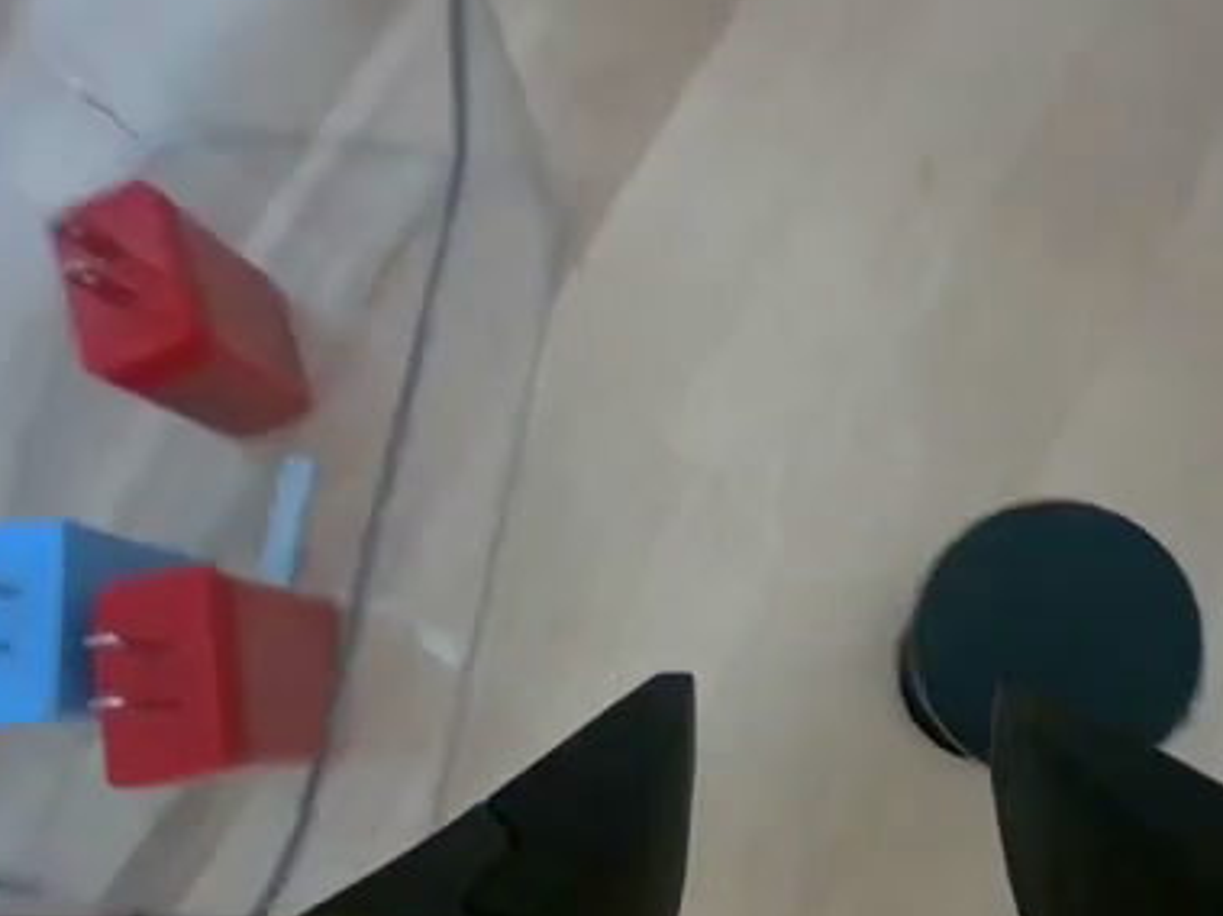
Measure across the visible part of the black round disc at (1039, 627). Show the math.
True span ≈ 4.8 cm
Edges: (900, 641), (1199, 613)
Span in pixels = √((1199 − 900)² + (641 − 613)²) = 300 px
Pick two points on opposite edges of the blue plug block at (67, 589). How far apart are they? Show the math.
True span ≈ 4.2 cm
Edges: (67, 524), (67, 711)
Span in pixels = 711 − 524 = 187 px
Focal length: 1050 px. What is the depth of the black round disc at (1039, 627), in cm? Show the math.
Depth = focal length × true span / span in pixels = 1050 × 4.8 / 300 = 16.8 cm
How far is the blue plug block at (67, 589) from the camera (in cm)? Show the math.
Depth = focal length × true span / span in pixels = 1050 × 4.2 / 187 = 23.6 cm
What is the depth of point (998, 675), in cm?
16.8
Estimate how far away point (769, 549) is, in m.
0.277
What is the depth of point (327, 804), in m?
0.274
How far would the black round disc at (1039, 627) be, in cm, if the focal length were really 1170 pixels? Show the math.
Depth = focal length × true span / span in pixels = 1170 × 4.8 / 300 = 18.7 cm
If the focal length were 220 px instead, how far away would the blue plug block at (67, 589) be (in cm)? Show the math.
Depth = focal length × true span / span in pixels = 220 × 4.2 / 187 = 4.9 cm
